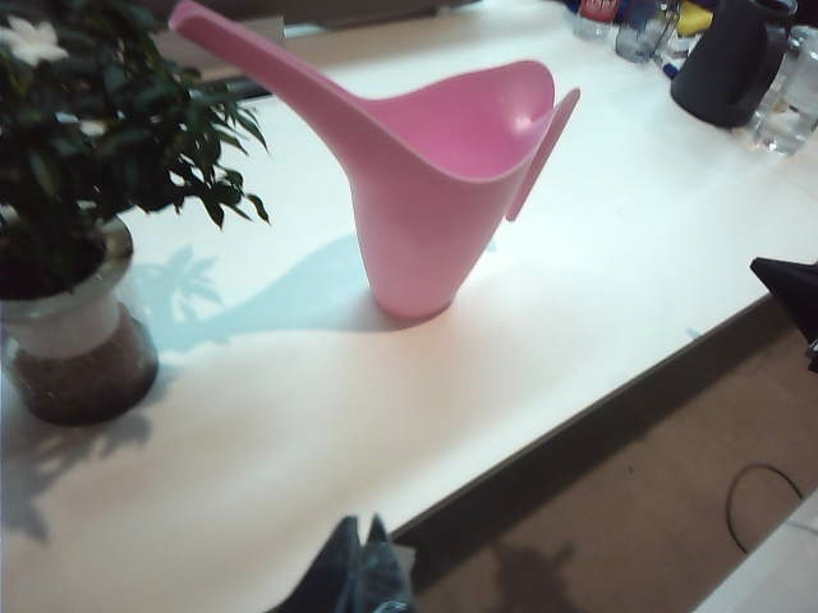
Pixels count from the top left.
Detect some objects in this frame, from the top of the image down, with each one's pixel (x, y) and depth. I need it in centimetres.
1. clear drinking glass: [647, 26], 101.8 cm
2. black pitcher: [726, 75], 87.1 cm
3. clear drinking glass: [786, 116], 86.5 cm
4. potted plant: [96, 127], 24.2 cm
5. pink watering can: [432, 171], 39.2 cm
6. glass jar: [84, 354], 40.5 cm

